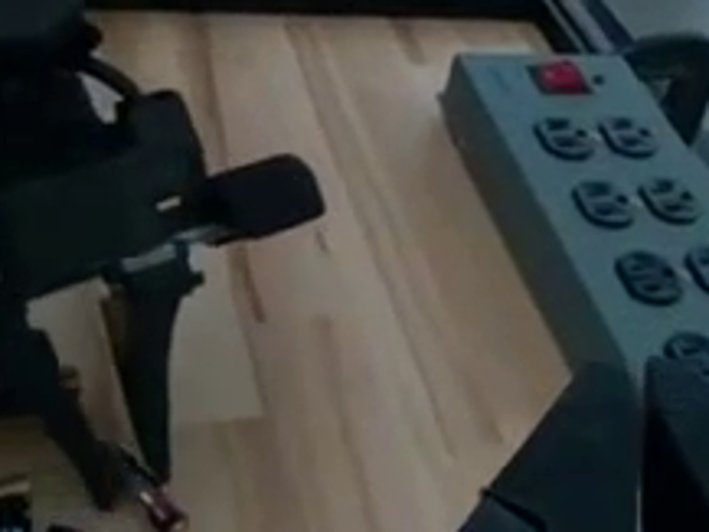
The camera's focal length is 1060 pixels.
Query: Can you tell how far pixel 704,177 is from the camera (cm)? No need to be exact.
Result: It's roughly 54 centimetres from the lens.
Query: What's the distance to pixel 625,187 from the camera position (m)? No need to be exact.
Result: That's 0.52 metres.
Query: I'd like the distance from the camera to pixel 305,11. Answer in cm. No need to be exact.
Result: 67 centimetres from the camera.
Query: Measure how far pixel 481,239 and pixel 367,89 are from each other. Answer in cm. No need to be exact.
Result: Looks like 13 centimetres.
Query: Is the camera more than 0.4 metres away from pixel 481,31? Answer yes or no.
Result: Yes.
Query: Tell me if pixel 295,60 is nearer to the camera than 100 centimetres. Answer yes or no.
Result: Yes.
